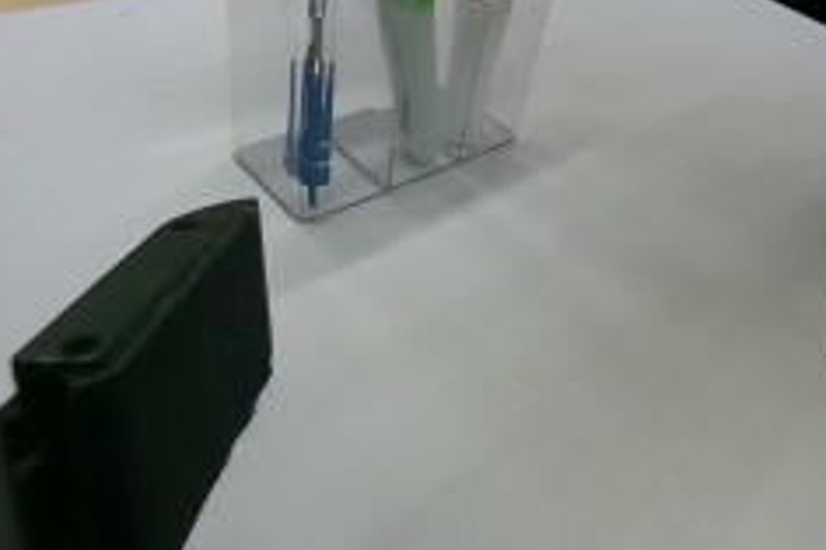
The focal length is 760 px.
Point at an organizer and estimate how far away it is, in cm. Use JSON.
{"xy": [432, 54], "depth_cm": 29.7}
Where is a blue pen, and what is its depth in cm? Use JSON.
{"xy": [309, 141], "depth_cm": 28.5}
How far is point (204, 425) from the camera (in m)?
0.079
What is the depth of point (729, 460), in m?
0.249
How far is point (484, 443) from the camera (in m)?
0.238
